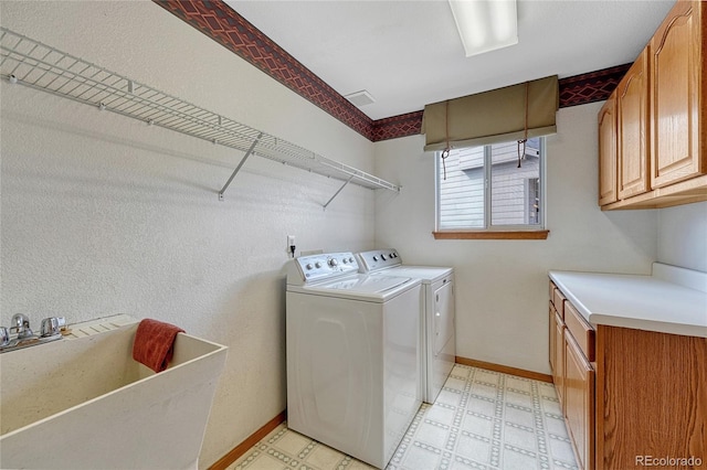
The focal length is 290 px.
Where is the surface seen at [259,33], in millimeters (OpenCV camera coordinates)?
(-561, -1198, 1700)

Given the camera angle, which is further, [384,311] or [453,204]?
[453,204]

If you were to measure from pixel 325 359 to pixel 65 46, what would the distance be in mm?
1741

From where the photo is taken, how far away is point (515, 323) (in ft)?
8.07

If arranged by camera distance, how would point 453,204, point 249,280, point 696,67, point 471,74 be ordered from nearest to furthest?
point 696,67 < point 249,280 < point 471,74 < point 453,204

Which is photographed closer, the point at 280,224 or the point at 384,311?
the point at 384,311

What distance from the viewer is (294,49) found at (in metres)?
1.87

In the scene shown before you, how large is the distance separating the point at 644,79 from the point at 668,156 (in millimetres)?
498

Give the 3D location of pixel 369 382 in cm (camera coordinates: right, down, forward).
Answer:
(8, 78, 152)

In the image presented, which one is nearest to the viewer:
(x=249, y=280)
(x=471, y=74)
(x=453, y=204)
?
(x=249, y=280)

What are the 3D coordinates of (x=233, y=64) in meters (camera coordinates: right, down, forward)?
(-0.66, -0.94, 1.58)

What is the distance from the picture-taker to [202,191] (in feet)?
4.73

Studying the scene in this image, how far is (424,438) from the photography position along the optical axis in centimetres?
175

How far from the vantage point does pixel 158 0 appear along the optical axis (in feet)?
4.09

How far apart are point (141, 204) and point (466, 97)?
2554mm

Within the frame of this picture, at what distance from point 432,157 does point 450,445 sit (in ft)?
7.60

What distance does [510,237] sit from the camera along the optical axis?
247cm

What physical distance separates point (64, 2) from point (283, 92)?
1067 mm

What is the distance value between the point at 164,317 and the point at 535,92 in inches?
115

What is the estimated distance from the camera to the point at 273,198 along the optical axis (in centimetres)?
183

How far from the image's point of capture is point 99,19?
1.08 meters

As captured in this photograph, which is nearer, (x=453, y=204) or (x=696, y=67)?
(x=696, y=67)

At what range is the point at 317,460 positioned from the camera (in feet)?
5.18
